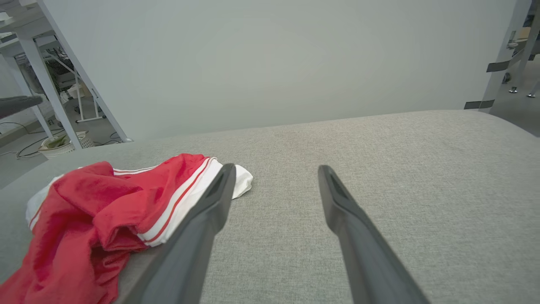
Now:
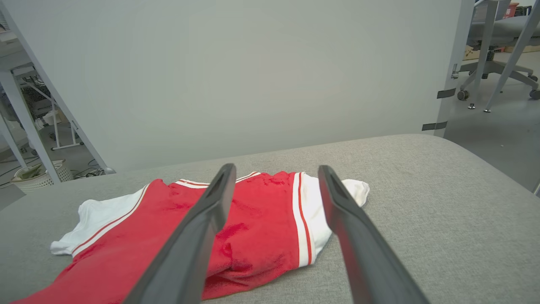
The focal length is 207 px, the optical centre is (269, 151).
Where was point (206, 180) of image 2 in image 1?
[224, 152]
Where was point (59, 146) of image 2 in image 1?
[83, 119]
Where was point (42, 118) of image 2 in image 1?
[66, 91]
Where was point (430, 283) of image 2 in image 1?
[493, 274]
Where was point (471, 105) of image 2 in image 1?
[513, 89]
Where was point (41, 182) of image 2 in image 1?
[66, 151]
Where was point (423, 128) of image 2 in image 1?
[466, 106]
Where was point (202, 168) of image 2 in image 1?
[221, 137]
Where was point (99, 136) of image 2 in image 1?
[118, 106]
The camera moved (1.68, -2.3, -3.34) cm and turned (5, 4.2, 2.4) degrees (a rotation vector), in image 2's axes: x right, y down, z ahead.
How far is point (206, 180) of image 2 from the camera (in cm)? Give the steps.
Same point in image 1: (224, 152)
Lens distortion: small
With the camera's turn undone = (224, 152) rotated by (-5, -4.2, -2.4) degrees = (208, 173)
Shift in y = 173 - 180 = -7 px, too small to triangulate
Depth ≈ 39.1 cm
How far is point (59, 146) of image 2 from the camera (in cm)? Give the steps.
Same point in image 1: (83, 119)
Lens distortion: too large to triangulate
Depth ≈ 198.7 cm
